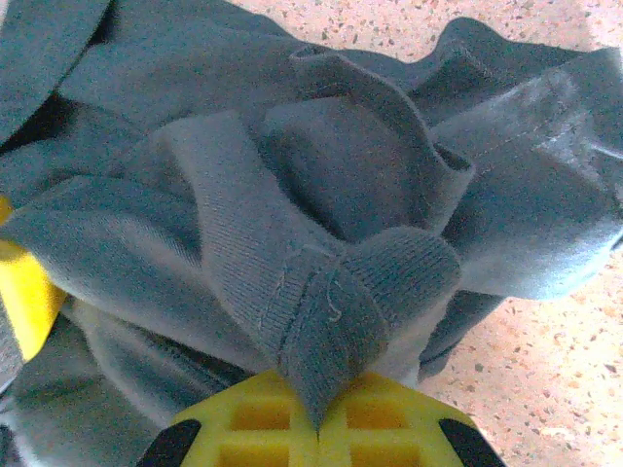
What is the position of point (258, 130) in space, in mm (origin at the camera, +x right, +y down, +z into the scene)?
(-25, -48, 171)

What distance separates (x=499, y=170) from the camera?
13.0 centimetres

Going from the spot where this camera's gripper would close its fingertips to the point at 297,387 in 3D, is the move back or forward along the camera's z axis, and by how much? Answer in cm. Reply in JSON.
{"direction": "back", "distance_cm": 2.1}

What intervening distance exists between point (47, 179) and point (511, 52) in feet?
0.79

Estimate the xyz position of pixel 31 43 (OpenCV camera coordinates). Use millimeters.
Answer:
(-163, -113, 219)

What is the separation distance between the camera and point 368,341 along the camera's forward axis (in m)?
0.07

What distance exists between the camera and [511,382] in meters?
0.16

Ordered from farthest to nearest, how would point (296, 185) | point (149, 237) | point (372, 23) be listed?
point (372, 23) > point (296, 185) > point (149, 237)

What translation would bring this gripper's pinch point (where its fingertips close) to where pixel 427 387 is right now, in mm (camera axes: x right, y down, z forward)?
(51, 34, 79)

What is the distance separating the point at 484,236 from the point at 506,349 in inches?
2.69

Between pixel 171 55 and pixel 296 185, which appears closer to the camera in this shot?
pixel 296 185

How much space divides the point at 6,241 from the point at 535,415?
0.21 meters

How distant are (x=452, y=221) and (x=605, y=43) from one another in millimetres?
109

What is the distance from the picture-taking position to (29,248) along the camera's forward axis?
11.9 centimetres

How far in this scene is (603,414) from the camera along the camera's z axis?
6.05 inches

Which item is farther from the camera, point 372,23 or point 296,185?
point 372,23

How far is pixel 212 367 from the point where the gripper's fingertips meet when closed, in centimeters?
4.7

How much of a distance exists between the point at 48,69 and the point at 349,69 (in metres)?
0.18

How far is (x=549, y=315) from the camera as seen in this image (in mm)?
160

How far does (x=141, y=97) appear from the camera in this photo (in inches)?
7.79

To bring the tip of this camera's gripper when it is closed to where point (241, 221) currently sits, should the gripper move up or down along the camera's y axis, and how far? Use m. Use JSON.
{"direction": "up", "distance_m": 0.039}

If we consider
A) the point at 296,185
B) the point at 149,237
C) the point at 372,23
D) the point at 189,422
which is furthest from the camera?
the point at 372,23

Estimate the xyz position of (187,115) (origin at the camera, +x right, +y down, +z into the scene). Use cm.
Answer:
(-6.4, -6.2, 19.3)

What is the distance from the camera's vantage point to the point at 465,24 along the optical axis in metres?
0.16

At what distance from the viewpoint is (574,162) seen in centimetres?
12.4

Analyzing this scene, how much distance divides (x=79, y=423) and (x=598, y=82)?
23.4 centimetres

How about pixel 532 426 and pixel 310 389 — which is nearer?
pixel 310 389
